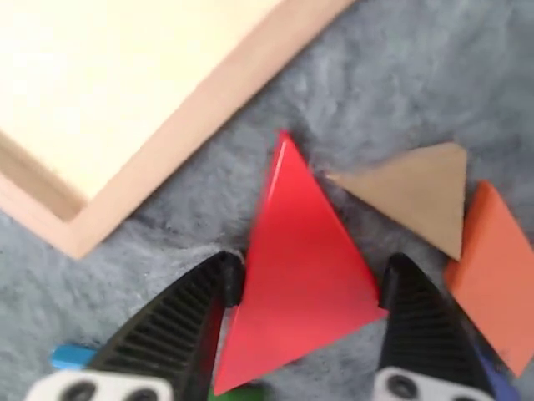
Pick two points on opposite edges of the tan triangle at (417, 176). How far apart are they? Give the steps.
Real size ≈ 2.3 cm
Edge pixels: (391, 219), (439, 143)
Apparent size = √((439 - 391)² + (219 - 143)²) = 90 px
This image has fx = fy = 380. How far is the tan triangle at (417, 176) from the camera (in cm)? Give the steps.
Distance = focal length × real size / apparent size = 380 × 2.3 / 90 = 9.7 cm
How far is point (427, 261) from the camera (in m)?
0.12
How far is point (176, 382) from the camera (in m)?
0.08
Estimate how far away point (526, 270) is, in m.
0.11
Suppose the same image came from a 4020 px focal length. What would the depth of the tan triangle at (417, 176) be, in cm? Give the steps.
Distance = focal length × real size / apparent size = 4020 × 2.3 / 90 = 102.7 cm
